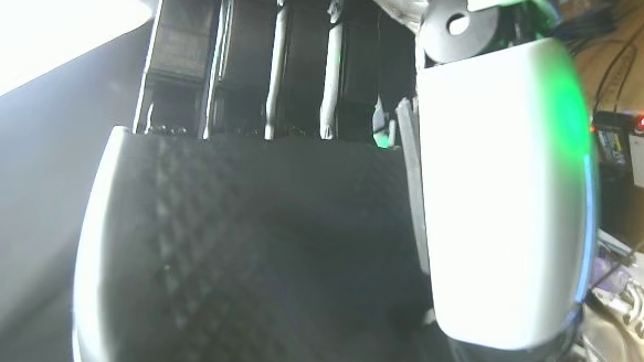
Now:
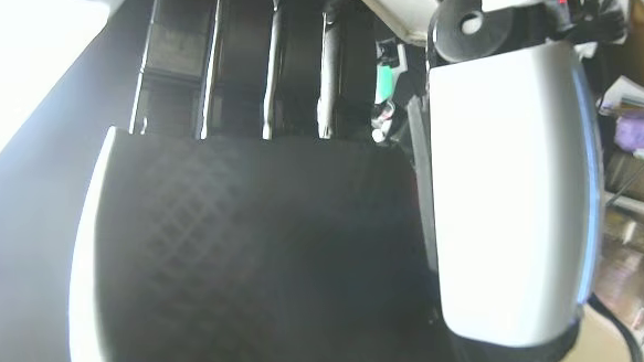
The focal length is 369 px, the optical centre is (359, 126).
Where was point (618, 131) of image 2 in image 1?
hidden
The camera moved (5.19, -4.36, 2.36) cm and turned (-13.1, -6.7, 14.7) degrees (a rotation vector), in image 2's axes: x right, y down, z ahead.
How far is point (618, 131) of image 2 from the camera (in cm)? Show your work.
In image 1: hidden, so can't triangulate
Depth ≈ 102.5 cm
